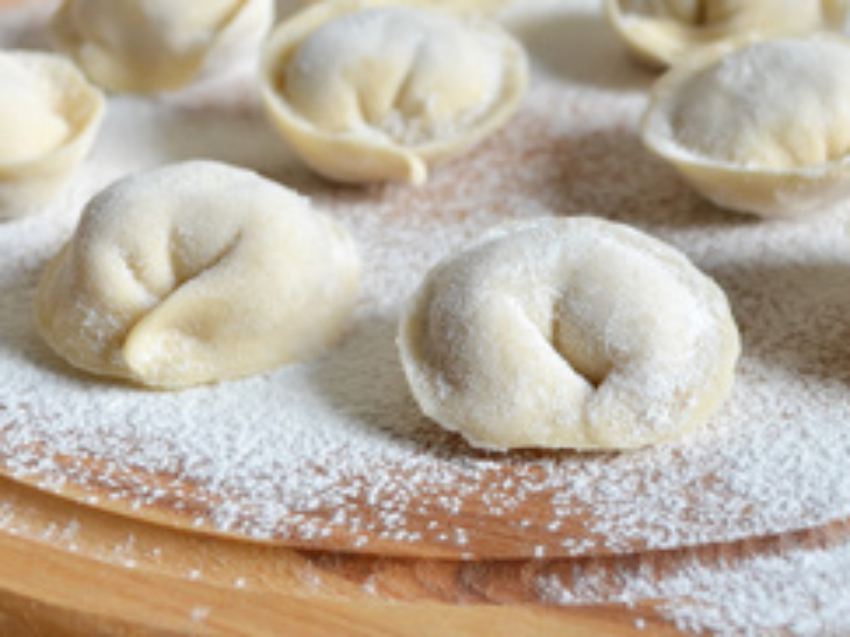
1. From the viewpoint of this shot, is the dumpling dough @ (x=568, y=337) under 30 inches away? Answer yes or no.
Yes.
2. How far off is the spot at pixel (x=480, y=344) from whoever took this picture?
Along the camera's viewing axis, the spot at pixel (x=480, y=344) is 15.5 inches out.
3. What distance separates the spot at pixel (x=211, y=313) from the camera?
The camera is separated from the spot at pixel (x=211, y=313) by 16.1 inches.
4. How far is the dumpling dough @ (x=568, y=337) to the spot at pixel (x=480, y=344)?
Going straight from the dumpling dough @ (x=568, y=337) to the spot at pixel (x=480, y=344) covers 0.6 inches.
